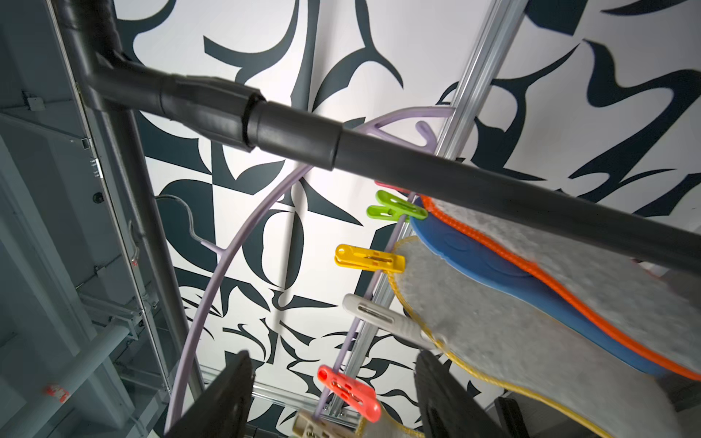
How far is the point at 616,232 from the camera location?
133 millimetres

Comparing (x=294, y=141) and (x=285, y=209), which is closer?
(x=294, y=141)

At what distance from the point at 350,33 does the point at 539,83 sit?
26.3cm

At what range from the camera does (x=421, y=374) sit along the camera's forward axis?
96 mm

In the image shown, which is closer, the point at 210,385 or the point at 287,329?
the point at 210,385

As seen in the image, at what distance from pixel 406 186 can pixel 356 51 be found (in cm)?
29.0

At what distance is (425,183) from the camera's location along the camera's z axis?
0.136m

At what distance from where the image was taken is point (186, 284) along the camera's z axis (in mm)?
645

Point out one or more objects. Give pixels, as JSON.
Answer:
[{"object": "red peg", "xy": [349, 390]}, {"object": "hanger", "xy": [226, 258]}]

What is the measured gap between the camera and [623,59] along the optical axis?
305mm

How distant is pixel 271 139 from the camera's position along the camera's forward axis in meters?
0.133

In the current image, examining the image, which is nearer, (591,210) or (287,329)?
(591,210)

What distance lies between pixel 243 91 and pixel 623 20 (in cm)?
44.4

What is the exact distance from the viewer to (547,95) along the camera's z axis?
0.334 metres

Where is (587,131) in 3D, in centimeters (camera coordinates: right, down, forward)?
(35.7, -11.8, 34.9)

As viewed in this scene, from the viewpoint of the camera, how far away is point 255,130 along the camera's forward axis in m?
0.132

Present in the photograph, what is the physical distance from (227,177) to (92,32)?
356 millimetres

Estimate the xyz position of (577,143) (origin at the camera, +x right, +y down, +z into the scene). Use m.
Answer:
(0.350, -0.106, 0.358)
